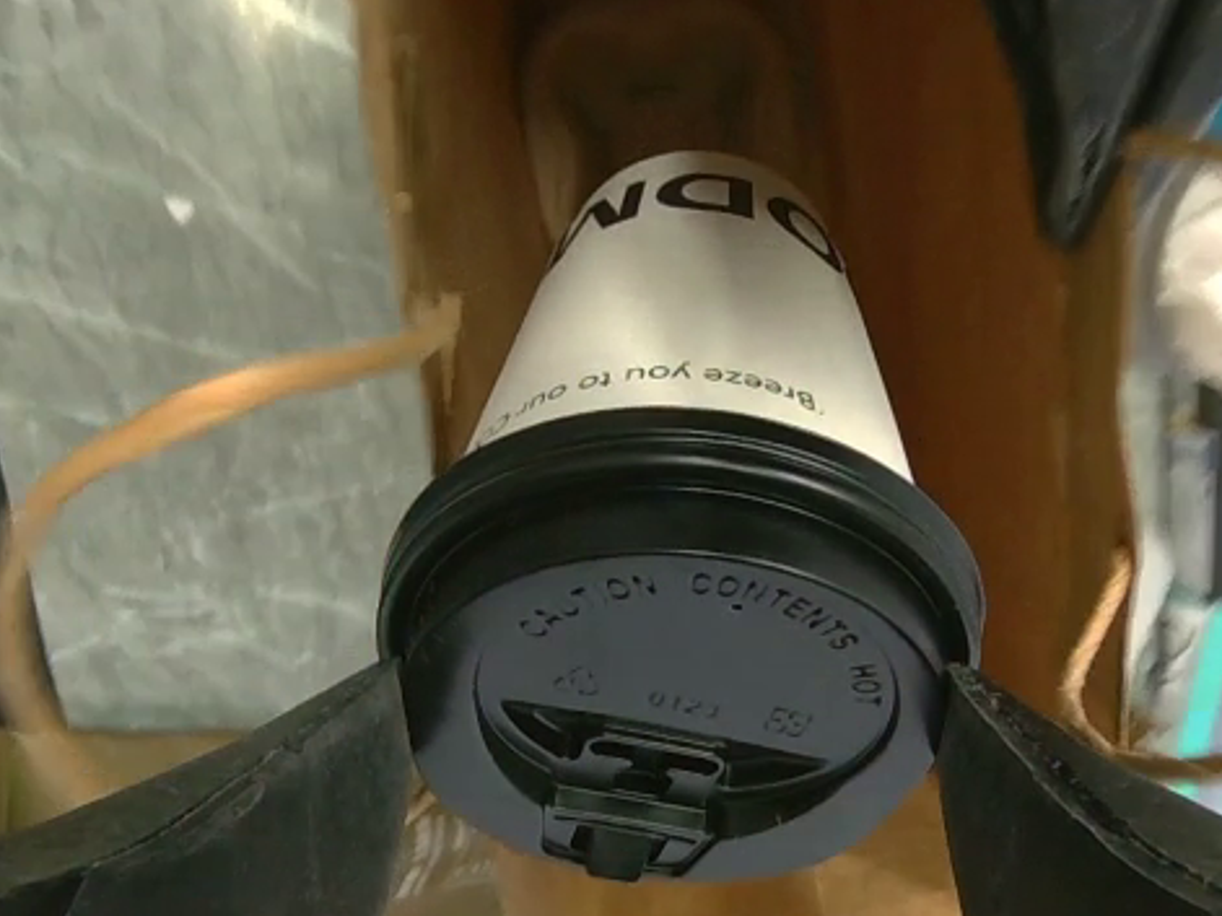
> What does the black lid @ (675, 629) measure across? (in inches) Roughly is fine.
3 in
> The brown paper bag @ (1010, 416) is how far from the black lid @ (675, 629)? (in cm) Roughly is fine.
12 cm
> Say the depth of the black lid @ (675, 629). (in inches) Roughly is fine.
5 in
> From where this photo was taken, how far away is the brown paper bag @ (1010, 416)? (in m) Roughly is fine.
0.22 m
